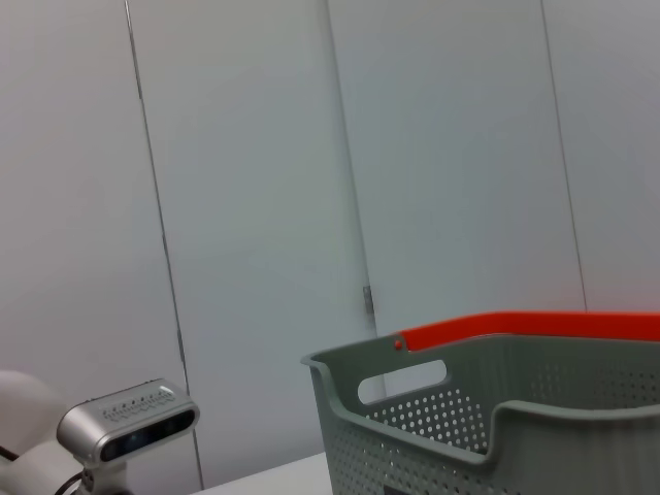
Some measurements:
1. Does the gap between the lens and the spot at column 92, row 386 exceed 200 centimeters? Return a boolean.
false
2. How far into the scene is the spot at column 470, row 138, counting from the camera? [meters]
0.749 meters.
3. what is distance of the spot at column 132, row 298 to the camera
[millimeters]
The depth is 857 millimeters.
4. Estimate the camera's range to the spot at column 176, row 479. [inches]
Estimated at 34.6 inches.
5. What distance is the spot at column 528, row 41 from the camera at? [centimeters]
Approximately 65.6 centimeters.
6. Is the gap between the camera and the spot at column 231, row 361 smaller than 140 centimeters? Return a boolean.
true
